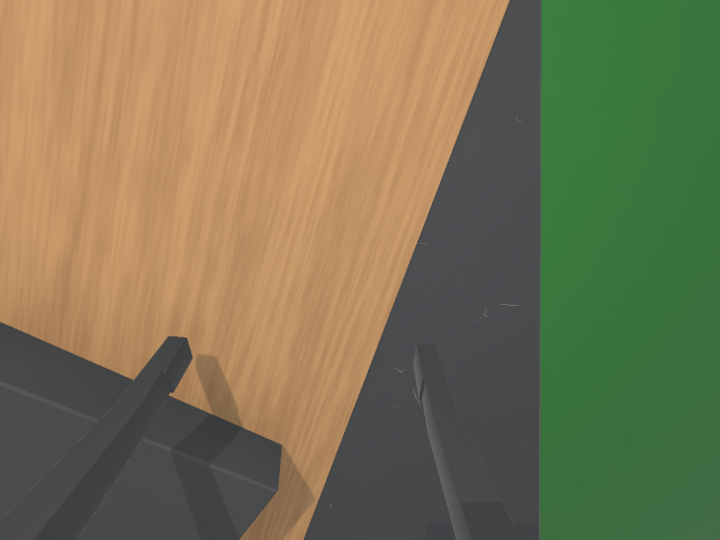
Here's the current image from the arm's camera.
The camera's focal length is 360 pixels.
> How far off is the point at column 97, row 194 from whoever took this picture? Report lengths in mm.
It's roughly 120 millimetres from the lens.
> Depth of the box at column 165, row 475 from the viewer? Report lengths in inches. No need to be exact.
Estimated at 5 inches.
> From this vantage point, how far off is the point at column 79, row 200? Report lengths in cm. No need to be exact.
The depth is 12 centimetres.
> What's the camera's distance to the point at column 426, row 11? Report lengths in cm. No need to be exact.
12 centimetres, roughly.
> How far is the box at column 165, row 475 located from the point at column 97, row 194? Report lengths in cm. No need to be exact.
They're about 10 centimetres apart.
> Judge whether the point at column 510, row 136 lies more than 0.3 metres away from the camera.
no
